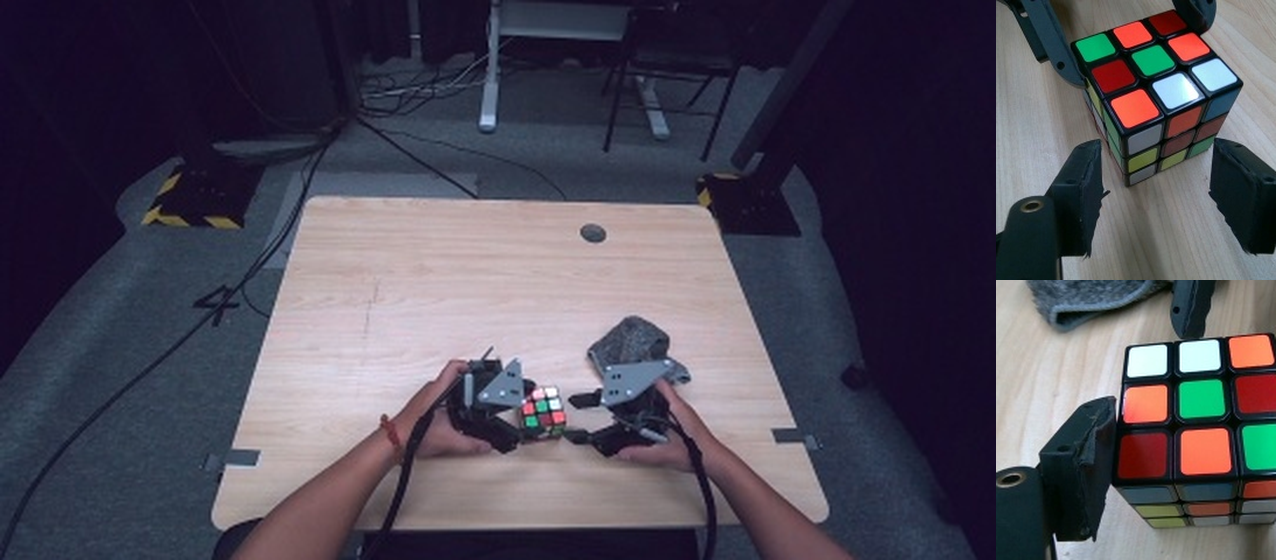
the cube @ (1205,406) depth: 8.8 centimeters
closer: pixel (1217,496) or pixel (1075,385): Pixel (1217,496)
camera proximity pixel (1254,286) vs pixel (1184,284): Pixel (1184,284)
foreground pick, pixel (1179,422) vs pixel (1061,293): Pixel (1179,422)
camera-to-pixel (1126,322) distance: 21.3 centimeters
